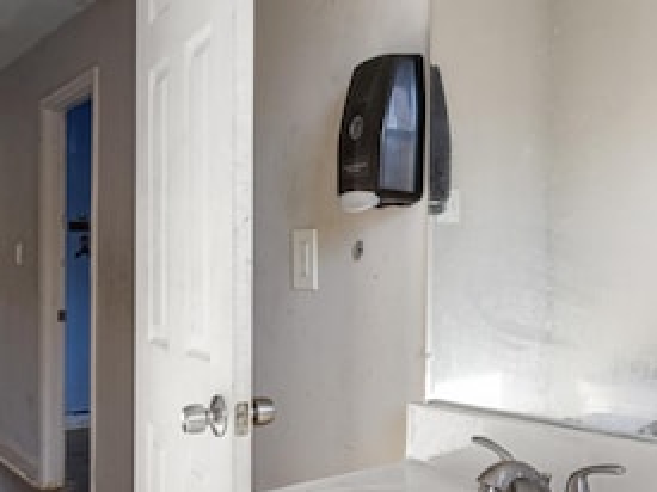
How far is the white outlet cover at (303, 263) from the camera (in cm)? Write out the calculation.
Endpoints: (304, 228), (304, 291)
Actual size ≈ 13.6 cm
Size in pixels = 291 - 228 = 63 px
Focal length ≈ 730 px
Depth = focal length × actual size / size in pixels = 730 × 13.6 / 63 = 157.6 cm
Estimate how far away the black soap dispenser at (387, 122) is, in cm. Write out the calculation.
Endpoints: (381, 54), (379, 208)
Actual size ≈ 26.4 cm
Size in pixels = √((381 - 379)² + (208 - 54)²) = 154 px
Depth = focal length × actual size / size in pixels = 730 × 26.4 / 154 = 125.1 cm
